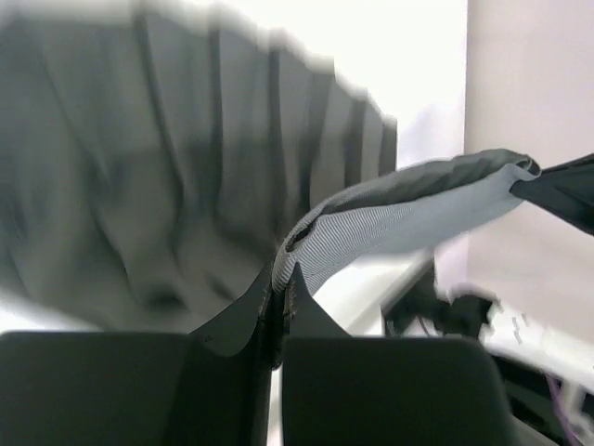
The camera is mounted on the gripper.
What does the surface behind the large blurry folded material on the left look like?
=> A plain, bright white surface
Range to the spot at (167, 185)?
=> ~288 millimeters
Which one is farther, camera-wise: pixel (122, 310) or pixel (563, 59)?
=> pixel (563, 59)
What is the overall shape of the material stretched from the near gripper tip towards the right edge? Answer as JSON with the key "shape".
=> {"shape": "long, narrow curved strip"}
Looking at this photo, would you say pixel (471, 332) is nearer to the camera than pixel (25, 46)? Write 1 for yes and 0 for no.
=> 0
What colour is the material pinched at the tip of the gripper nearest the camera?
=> Grey
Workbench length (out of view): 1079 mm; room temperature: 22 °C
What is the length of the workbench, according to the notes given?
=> The workbench is 1079 mm long.
